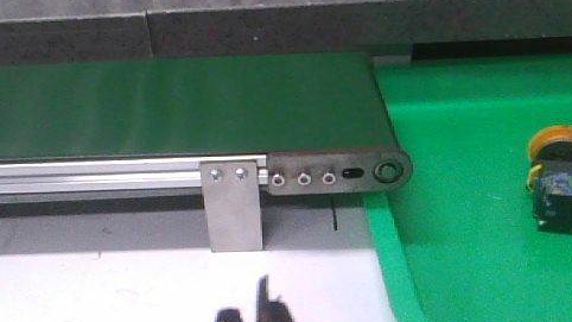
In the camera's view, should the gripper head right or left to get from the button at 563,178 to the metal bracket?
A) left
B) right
A
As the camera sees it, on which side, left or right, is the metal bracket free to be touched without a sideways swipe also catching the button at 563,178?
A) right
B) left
B
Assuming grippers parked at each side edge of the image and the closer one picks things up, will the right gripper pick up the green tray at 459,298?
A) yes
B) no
A
